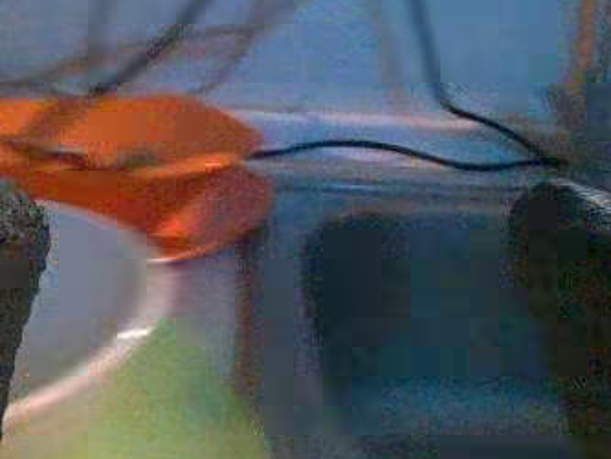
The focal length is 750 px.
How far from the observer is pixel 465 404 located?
57.6 centimetres

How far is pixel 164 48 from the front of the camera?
1.809ft

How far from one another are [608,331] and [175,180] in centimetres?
30.5

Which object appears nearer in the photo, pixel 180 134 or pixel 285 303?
pixel 285 303

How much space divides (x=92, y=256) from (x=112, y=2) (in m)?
0.357

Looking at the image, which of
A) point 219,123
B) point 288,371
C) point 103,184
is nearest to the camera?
point 288,371

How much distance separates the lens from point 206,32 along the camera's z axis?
55.4 centimetres

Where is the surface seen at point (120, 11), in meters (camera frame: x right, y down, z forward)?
(-0.140, -0.165, 0.536)

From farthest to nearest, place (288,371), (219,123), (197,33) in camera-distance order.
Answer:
(197,33) → (219,123) → (288,371)

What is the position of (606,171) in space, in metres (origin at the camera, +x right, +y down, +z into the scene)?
(0.212, -0.042, 0.552)

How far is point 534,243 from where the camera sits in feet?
0.328

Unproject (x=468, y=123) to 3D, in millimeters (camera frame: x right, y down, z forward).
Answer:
(127, -84, 597)

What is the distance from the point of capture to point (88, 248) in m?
0.240

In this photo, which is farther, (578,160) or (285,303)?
(578,160)

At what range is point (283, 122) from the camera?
23.24 inches

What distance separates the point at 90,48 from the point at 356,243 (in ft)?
0.817

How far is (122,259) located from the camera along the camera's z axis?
0.740 ft

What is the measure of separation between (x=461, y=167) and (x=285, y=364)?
33.1 centimetres

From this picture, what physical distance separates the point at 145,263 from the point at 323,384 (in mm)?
118

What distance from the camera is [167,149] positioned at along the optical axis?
479mm

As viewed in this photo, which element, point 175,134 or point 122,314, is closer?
point 122,314

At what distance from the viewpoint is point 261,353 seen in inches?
12.54

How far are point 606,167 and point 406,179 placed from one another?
5.44 inches
